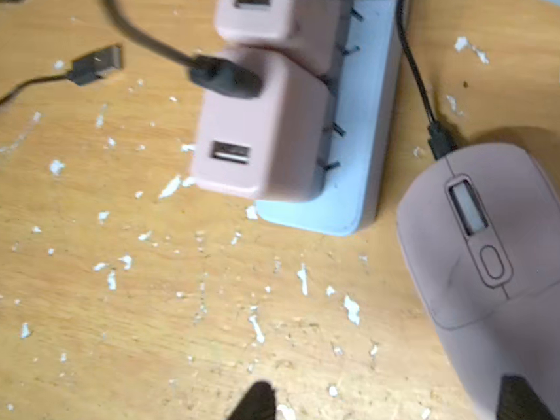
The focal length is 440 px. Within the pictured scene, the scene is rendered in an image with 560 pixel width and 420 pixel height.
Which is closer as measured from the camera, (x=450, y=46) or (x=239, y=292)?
(x=450, y=46)

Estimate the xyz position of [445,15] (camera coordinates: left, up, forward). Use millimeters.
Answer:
(-70, 77, 170)

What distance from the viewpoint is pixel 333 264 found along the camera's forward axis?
19.1 cm

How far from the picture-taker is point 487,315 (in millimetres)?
125

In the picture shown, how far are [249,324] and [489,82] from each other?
14.2 cm

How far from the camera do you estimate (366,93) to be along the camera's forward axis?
0.521ft

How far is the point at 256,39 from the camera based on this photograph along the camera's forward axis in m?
0.129

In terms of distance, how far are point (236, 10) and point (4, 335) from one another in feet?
0.725

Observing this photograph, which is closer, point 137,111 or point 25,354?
point 137,111

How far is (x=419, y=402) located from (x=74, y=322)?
0.569ft

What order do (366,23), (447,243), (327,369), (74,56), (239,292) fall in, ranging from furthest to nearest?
(74,56) → (239,292) → (327,369) → (366,23) → (447,243)

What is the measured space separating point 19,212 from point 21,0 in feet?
0.376

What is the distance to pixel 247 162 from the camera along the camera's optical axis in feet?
0.423

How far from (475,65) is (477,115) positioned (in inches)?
0.78

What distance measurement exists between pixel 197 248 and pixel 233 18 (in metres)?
0.116

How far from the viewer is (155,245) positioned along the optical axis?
23.3 cm

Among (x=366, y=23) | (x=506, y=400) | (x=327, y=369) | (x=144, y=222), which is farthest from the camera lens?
(x=144, y=222)

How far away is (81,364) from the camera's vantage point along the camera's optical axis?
249 millimetres

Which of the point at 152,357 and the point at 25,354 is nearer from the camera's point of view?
the point at 152,357

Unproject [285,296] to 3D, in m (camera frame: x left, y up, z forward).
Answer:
(-0.005, -0.034, 0.200)

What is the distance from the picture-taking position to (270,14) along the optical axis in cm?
12.6

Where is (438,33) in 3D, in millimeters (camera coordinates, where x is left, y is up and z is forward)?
(-68, 70, 172)

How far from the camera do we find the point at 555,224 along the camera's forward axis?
12.1cm
